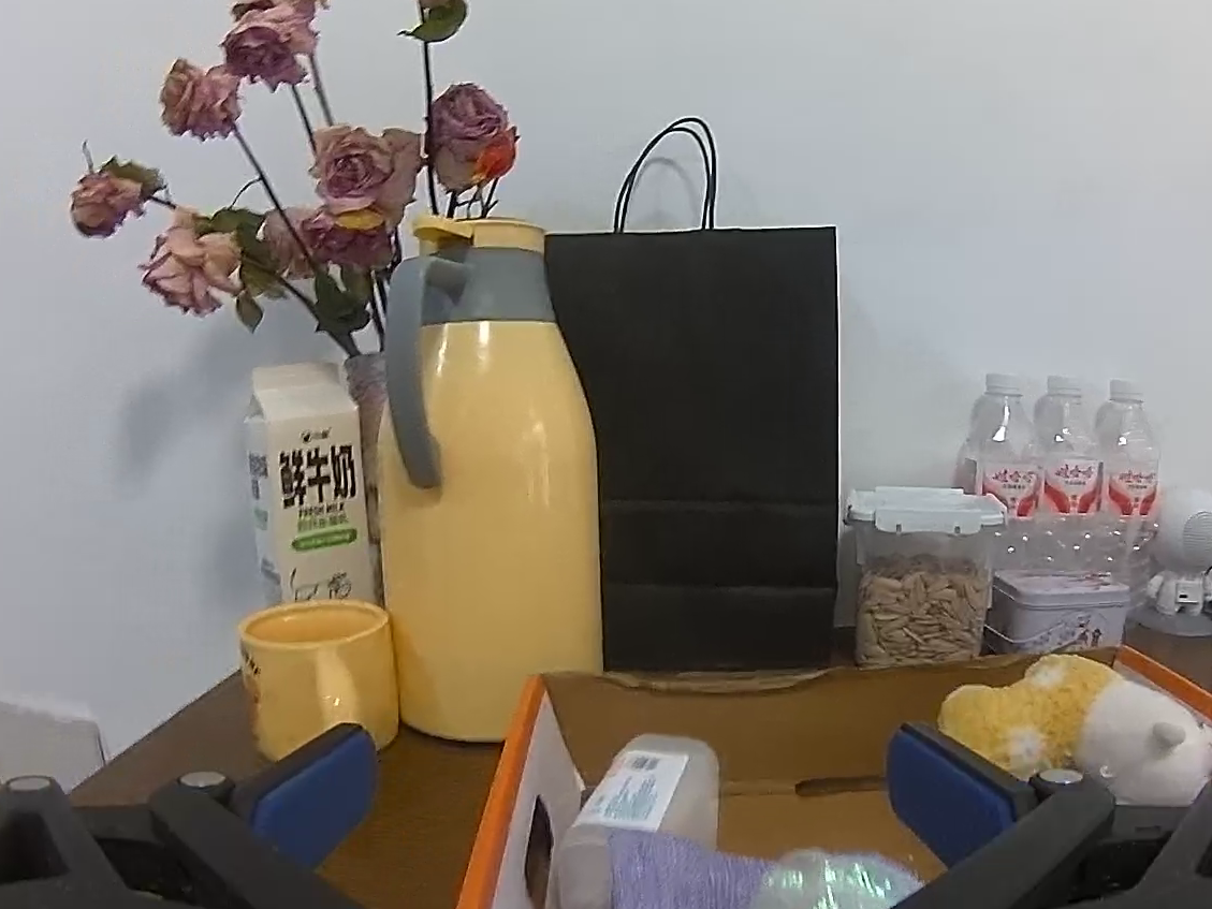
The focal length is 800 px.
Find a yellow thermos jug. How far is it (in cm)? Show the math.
Position in the image: (490, 482)
Edges: (472, 221), (494, 742)
Size in pixels = sqrt((494 - 472)^2 + (742 - 221)^2) = 521 px
Actual size ≈ 30.8 cm
Distance = focal length * actual size / size in pixels = 800 * 30.8 / 521 = 47.3 cm
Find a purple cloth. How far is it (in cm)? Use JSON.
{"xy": [683, 890], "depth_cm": 24.1}
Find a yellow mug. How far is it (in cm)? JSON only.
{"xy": [318, 675], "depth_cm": 39.6}
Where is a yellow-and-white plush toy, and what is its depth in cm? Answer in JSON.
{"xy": [1080, 718], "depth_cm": 31.7}
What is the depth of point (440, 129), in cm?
47.3
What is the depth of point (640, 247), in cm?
56.3
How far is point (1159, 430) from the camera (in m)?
0.644
